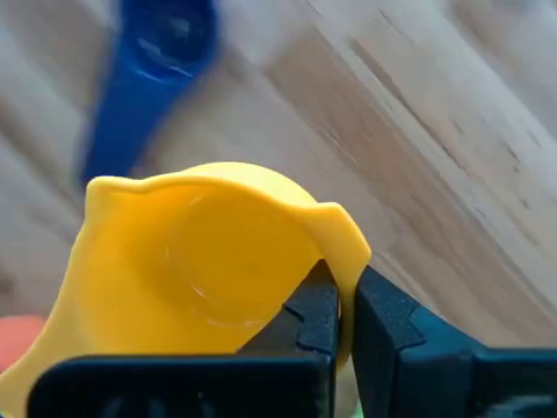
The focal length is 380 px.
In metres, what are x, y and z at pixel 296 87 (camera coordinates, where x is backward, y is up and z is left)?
(-0.204, 0.066, -0.010)

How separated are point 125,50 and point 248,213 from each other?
0.125 meters

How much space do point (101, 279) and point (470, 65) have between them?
198 mm

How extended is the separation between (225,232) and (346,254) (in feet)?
0.159

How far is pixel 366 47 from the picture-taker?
198 millimetres

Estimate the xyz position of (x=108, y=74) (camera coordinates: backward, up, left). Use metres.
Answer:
(-0.193, 0.067, 0.084)

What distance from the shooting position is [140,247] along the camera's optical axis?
0.117 meters

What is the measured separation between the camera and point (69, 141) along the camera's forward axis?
22.1 centimetres

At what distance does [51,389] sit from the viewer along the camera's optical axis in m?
0.036

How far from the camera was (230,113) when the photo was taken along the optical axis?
20.9cm

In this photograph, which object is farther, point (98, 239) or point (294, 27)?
point (294, 27)

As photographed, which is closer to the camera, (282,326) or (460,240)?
(282,326)

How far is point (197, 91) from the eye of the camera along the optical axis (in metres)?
0.210

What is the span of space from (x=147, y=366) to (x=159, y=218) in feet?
0.286

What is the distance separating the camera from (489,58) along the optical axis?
0.191m

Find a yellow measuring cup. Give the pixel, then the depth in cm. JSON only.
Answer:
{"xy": [201, 285], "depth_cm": 13.0}

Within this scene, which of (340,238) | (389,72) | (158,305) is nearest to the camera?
(340,238)

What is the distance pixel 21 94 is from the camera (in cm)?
22.2
